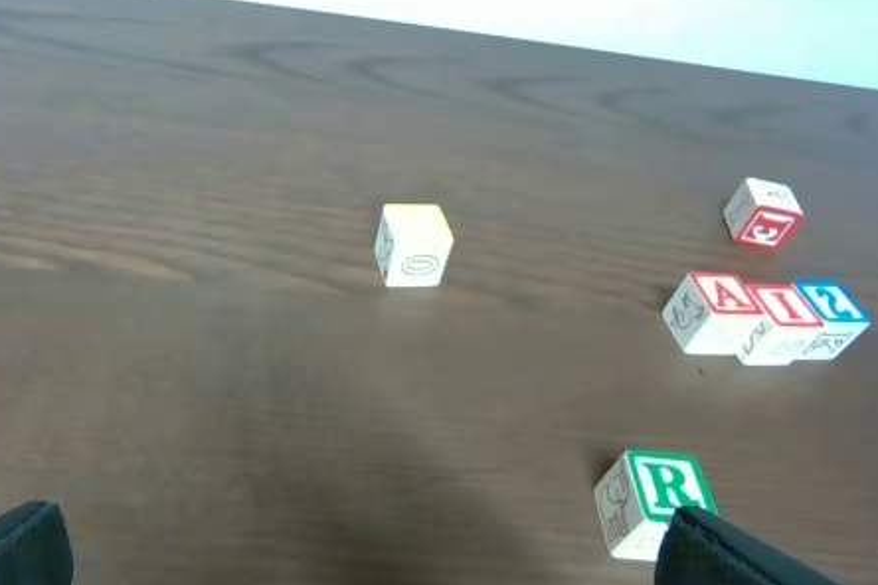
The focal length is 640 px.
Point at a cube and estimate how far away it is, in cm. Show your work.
Location: (760, 212)
Endpoints: (756, 245), (770, 183)
Apparent span = sqrt((770 - 756)**2 + (245 - 183)**2) = 64 px
True span ~ 3.9 cm
Depth = focal length * true span / apparent span = 640 * 3.9 / 64 = 39.0 cm
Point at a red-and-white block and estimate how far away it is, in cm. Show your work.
Location: (791, 327)
Endpoints: (780, 285), (780, 364)
Apparent span = 364 - 285 = 79 px
True span ~ 4.1 cm
Depth = focal length * true span / apparent span = 640 * 4.1 / 79 = 33.2 cm
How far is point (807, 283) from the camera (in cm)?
33.5
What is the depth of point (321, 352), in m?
0.29
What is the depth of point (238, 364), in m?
0.28
